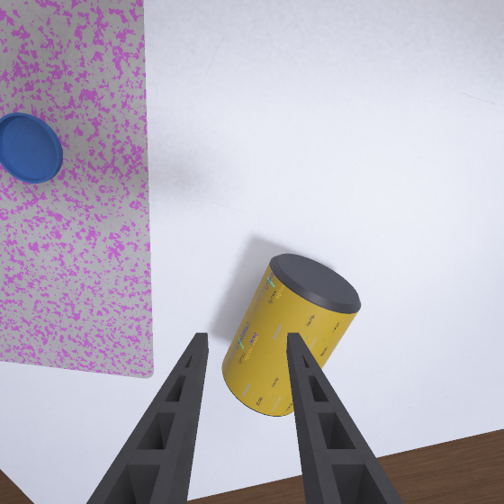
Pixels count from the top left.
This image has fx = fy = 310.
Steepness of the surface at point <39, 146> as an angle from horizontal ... 0°
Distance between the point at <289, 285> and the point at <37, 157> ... 22 cm
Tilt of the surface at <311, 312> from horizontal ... 6°
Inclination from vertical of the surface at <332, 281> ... 0°
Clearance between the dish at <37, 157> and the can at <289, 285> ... 18 cm
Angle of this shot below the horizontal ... 69°
